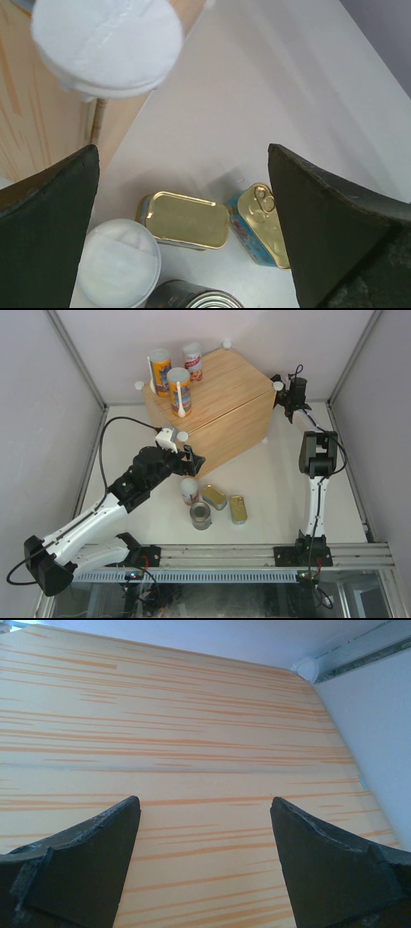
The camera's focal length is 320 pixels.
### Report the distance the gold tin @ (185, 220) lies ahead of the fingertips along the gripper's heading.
1.9 in

